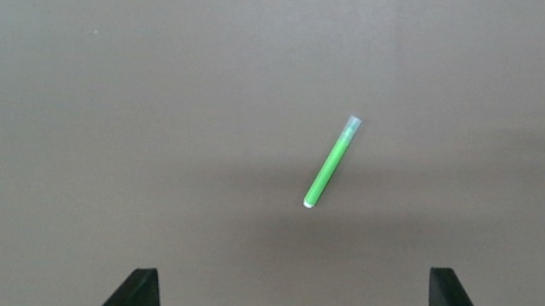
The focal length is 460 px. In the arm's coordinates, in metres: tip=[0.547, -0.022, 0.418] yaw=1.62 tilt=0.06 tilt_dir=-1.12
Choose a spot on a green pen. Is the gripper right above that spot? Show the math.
Green pen: at (333, 163)
Where the gripper would land: (336, 115)
Error right in the picture ≈ -0.005 m
Error up in the picture ≈ -0.061 m
Picture right, in the arm's axes = (cos(yaw), sin(yaw)) = (cos(1.62), sin(1.62)) = (-0.049, 0.999)
Picture up, in the arm's axes = (-sin(yaw), cos(yaw)) = (-0.999, -0.049)
Move = error right · picture right + error up · picture up = -0.005 · (-0.049, 0.999) + (-0.061) · (-0.999, -0.049) = (0.061, -0.002) m
Target = tip + move = (0.547, -0.022) + (0.061, -0.002) = (0.608, -0.024) m
Distance to move = √(0.061² + (-0.002)²) = 0.061 m
Lined up (within 0.02 m)? 0.061 ≥ 0.02, so no
